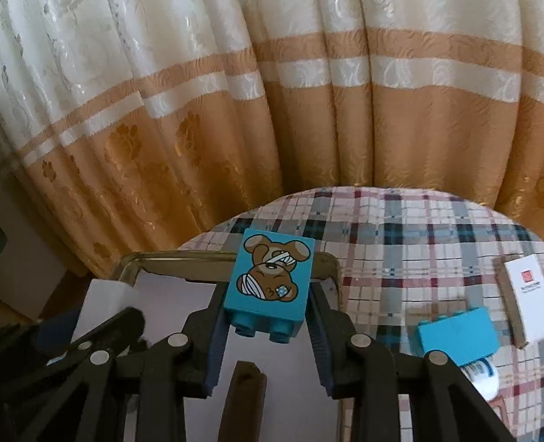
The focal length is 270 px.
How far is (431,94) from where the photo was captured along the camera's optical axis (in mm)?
234

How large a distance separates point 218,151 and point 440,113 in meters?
0.355

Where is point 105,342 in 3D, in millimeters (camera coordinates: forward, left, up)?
(101, 81, -60)

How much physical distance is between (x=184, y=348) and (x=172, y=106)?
34.9 cm

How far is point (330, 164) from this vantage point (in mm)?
355

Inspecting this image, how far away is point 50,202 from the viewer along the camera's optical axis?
2.128 ft

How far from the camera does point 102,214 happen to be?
71.0 centimetres

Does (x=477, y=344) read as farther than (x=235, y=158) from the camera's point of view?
No

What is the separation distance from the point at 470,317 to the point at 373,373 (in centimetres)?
14.6

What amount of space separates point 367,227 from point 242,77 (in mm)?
226

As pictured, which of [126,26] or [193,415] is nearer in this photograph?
[193,415]

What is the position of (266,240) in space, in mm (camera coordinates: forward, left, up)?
(114, 2, -8)

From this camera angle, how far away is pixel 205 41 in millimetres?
327

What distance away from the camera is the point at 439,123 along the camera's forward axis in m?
0.254

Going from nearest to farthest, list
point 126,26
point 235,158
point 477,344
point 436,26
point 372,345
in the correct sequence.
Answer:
point 372,345, point 477,344, point 436,26, point 126,26, point 235,158

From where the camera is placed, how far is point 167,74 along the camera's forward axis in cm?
31.1

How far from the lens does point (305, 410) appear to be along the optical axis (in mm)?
149

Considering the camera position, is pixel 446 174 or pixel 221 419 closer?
pixel 221 419

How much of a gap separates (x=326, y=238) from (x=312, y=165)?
14.3 cm

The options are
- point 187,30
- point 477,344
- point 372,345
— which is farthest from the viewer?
point 187,30

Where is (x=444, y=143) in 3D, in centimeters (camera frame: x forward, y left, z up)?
(26.5, -21.2, 9.5)

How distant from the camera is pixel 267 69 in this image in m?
0.300

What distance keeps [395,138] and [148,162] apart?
18.15 inches
